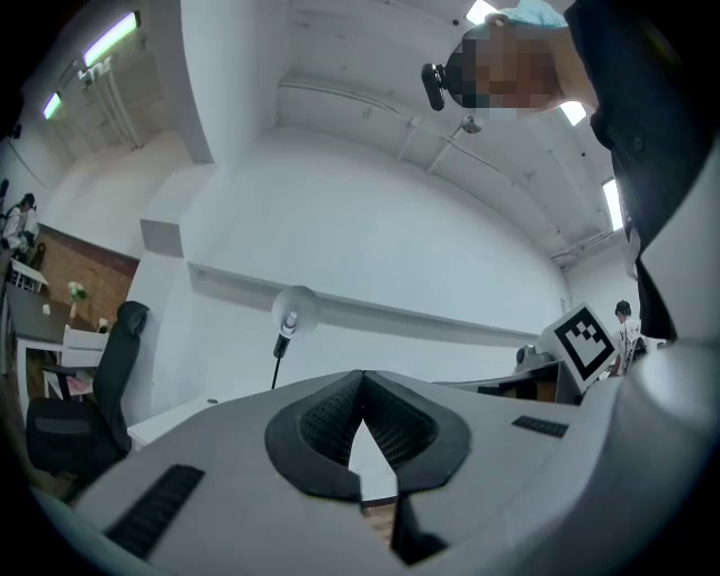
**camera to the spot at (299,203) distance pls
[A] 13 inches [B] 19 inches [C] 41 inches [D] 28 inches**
C

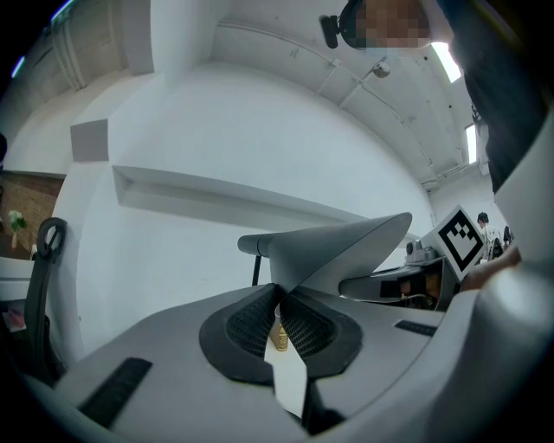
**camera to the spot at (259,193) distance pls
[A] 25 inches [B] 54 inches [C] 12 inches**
A

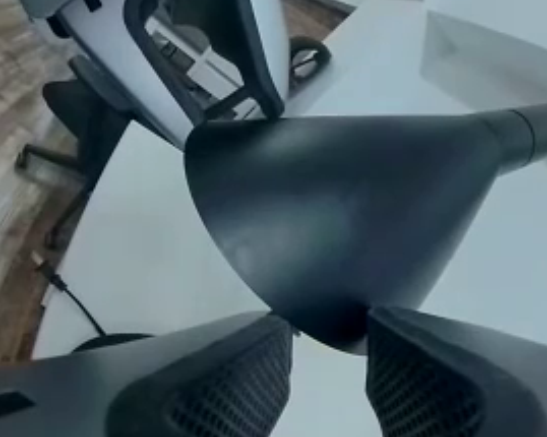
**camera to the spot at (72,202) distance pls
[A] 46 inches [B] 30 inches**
A

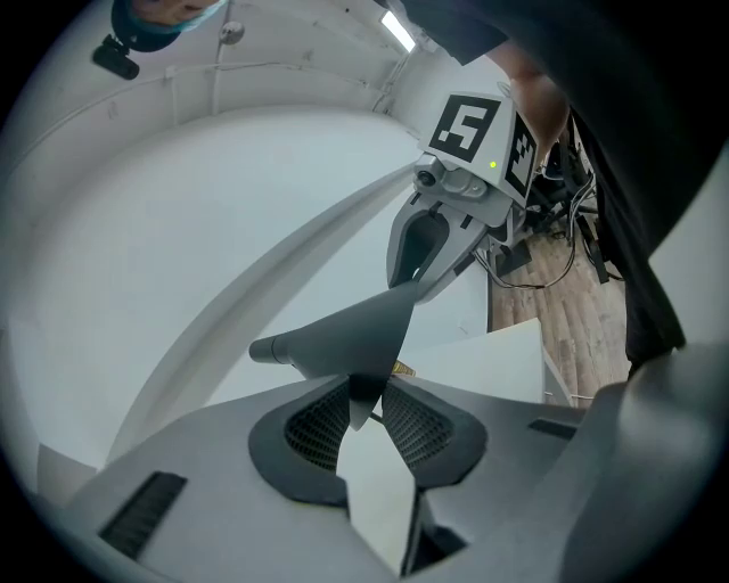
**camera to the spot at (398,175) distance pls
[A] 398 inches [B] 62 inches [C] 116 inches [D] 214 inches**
B

